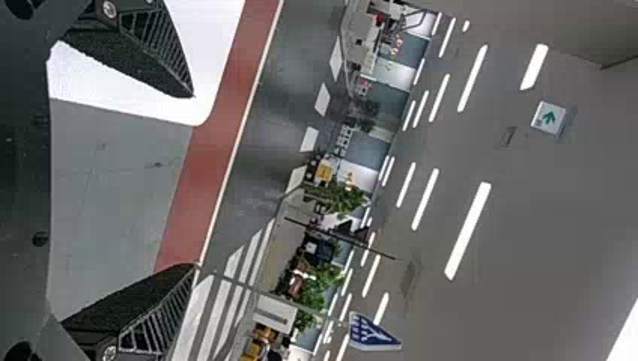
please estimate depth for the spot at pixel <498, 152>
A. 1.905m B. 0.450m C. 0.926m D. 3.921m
D. 3.921m
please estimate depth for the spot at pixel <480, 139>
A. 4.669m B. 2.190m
A. 4.669m
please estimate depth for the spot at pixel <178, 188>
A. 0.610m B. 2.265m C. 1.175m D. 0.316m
B. 2.265m
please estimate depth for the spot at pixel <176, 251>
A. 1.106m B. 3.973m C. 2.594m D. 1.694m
C. 2.594m
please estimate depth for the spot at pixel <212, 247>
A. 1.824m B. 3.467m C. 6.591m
B. 3.467m
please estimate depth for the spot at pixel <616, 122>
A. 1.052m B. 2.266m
B. 2.266m
